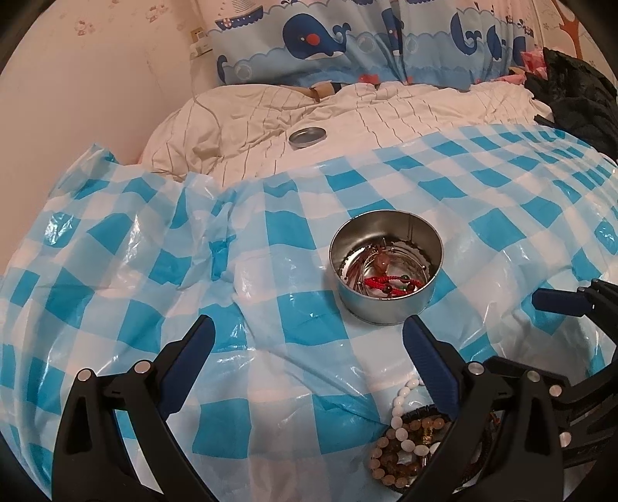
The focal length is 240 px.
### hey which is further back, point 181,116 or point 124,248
point 181,116

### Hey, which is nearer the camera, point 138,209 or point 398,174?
point 138,209

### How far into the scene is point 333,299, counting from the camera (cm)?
22.7

